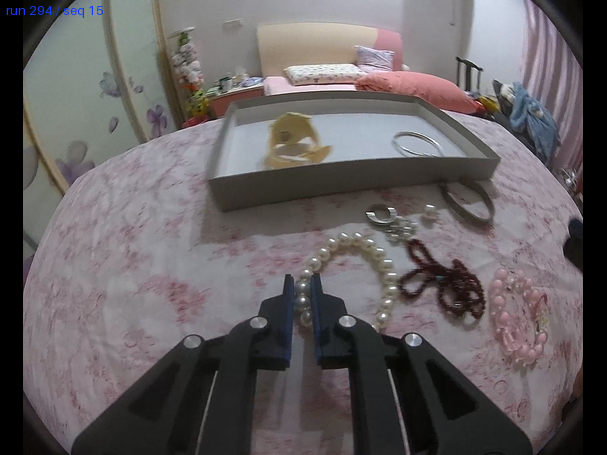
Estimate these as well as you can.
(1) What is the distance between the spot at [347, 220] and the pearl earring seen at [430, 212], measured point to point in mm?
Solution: 71 mm.
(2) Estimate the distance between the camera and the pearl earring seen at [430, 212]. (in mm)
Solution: 154 mm.
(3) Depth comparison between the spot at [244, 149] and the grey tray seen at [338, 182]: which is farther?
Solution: The spot at [244, 149].
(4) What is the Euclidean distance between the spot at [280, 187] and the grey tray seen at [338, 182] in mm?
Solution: 46 mm.
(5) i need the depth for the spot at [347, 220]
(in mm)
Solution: 161 mm.
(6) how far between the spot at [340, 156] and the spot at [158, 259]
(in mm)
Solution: 200 mm.
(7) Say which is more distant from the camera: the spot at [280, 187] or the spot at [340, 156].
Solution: The spot at [340, 156].
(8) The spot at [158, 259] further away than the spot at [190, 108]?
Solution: No.
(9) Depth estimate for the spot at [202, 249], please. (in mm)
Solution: 150 mm.
